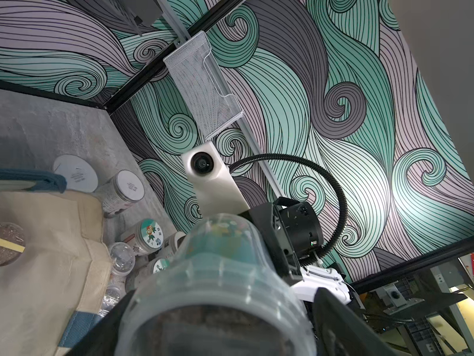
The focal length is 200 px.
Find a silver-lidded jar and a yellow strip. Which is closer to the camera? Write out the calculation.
Silver-lidded jar: at (121, 192), depth ≈ 47.5 cm
Yellow strip: at (9, 245), depth ≈ 26.7 cm
Depths: 26.7 < 47.5
Answer: yellow strip
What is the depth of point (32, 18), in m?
0.405
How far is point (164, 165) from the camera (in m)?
0.807
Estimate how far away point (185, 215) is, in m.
0.836
